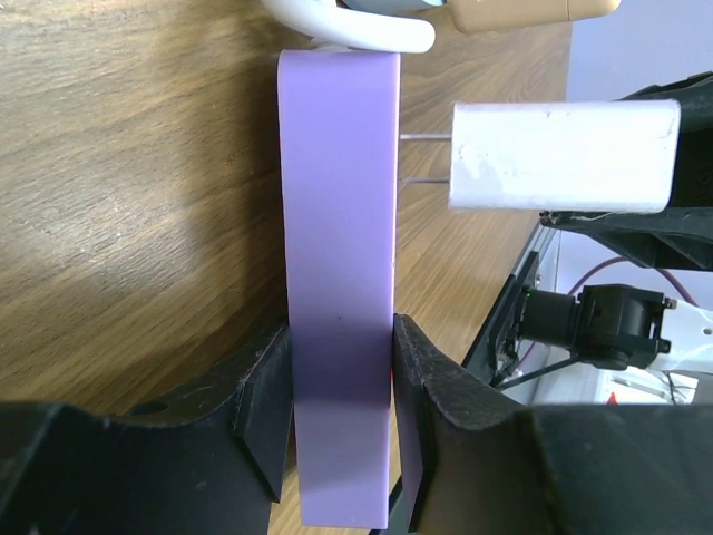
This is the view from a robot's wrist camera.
Depth-wise, how much farther is point (470,114) than point (16,354)? Answer in a sentence. The gap is 2.8 cm.
Is distance camera to the strip seen at (563,156) smaller than 5 cm? No
Could you figure out which of point (277,401) and point (599,36) is farther away? Answer in a sentence. It's point (599,36).
What's the distance to point (41,212) from the camera position? Tell me briefly. 8.3 cm from the camera.
Give me the depth of point (253,156). Tell me briefly. Close to 12.6 cm.
Let me know the depth of point (338,253). Answer in a sentence. I'd estimate 11.9 cm.
